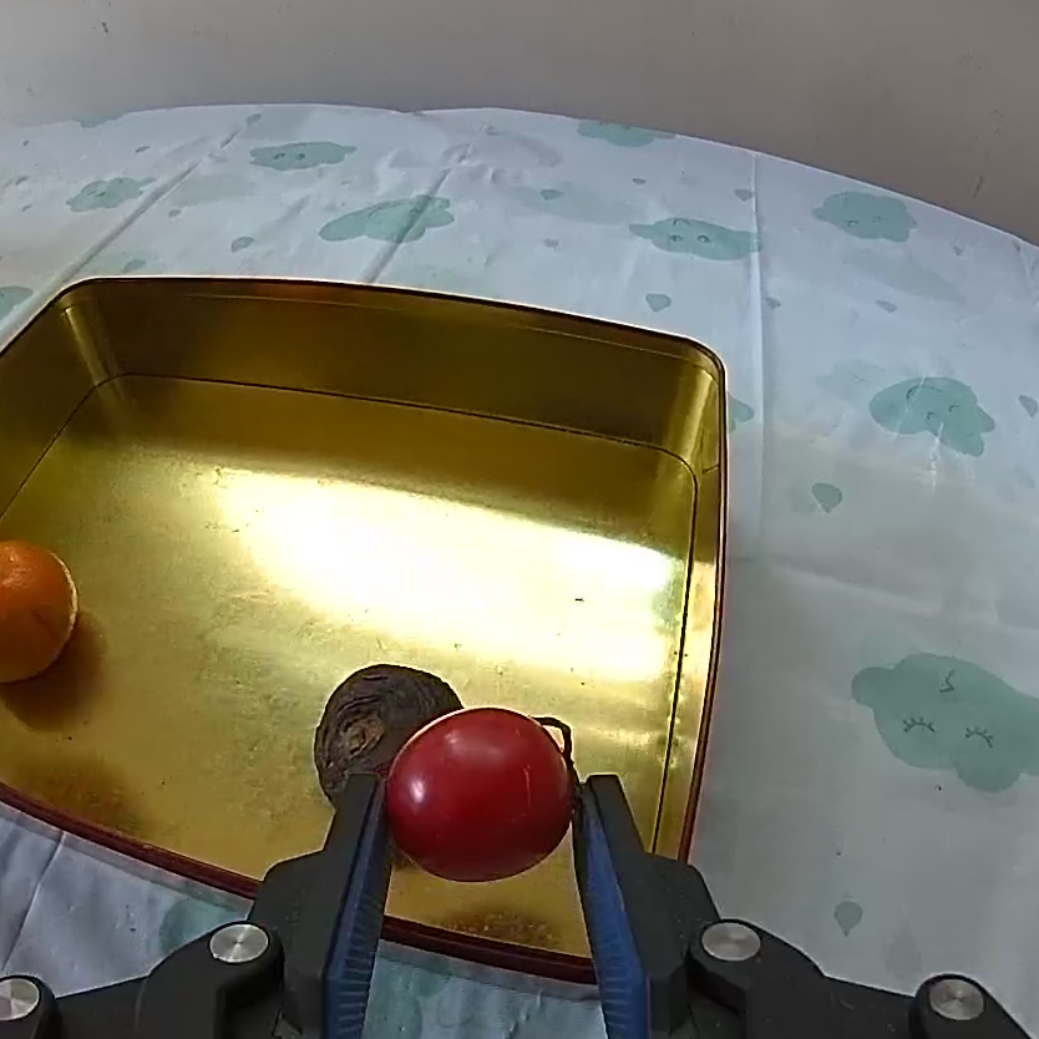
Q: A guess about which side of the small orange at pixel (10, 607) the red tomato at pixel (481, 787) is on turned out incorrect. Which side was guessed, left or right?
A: left
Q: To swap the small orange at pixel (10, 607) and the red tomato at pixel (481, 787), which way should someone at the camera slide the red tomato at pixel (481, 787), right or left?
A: left
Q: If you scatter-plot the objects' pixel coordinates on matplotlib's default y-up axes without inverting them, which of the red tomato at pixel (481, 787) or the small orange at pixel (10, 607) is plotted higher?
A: the red tomato
